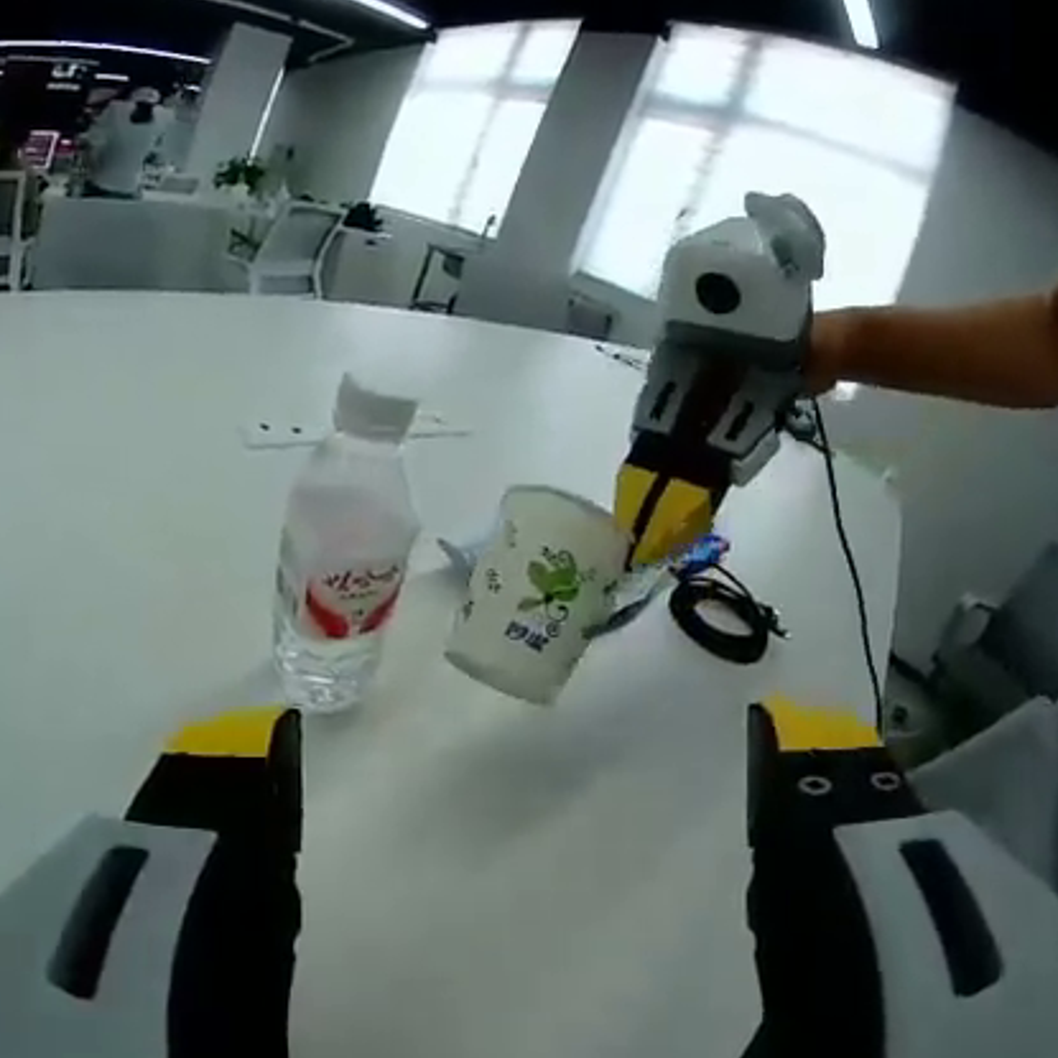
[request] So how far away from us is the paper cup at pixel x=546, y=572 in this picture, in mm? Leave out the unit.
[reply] 216
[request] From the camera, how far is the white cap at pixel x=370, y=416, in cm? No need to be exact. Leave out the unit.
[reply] 20
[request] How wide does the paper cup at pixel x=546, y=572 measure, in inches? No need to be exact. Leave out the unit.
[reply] 2
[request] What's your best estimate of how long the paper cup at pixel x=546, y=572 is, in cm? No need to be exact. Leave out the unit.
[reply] 9
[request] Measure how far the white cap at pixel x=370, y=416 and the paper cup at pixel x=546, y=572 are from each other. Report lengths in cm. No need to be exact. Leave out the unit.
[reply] 9
